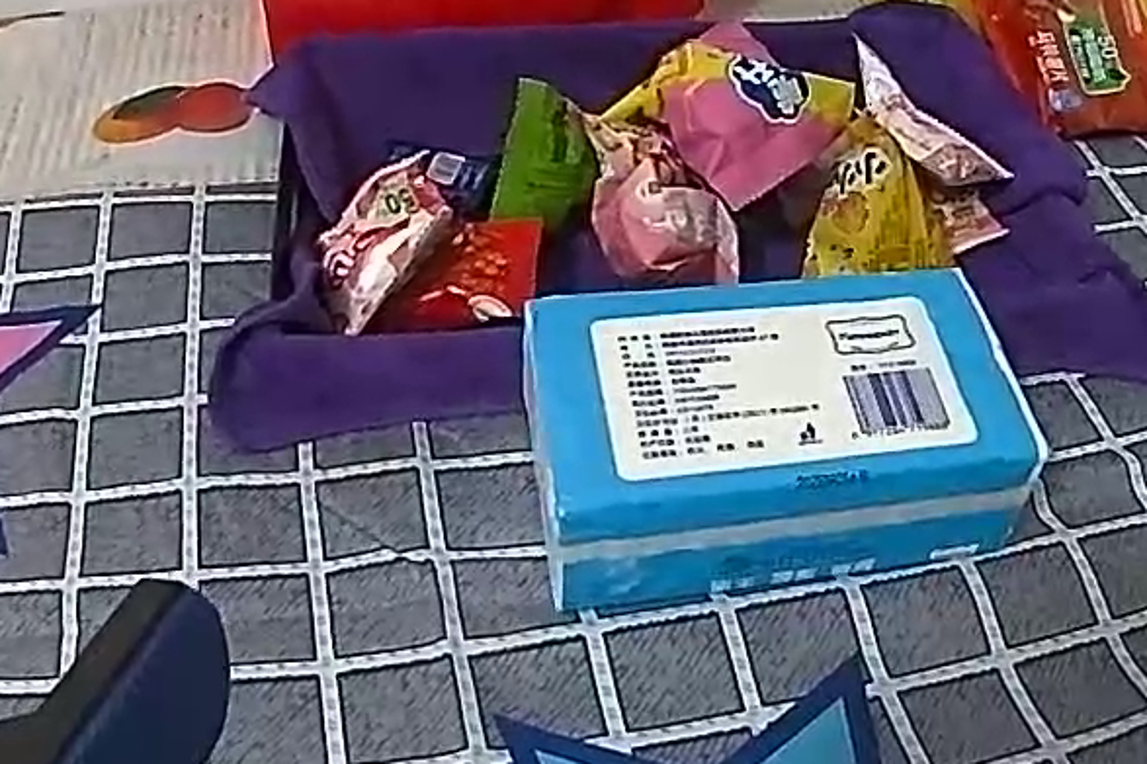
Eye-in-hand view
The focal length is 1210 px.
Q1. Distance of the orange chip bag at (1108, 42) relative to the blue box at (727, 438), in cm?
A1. Looks like 35.3 cm.

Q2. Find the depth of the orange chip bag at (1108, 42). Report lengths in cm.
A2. Roughly 59.2 cm.

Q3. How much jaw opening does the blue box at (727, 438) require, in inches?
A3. About 3.9 in across.

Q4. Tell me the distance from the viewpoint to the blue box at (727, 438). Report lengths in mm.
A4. Somewhere near 357 mm.

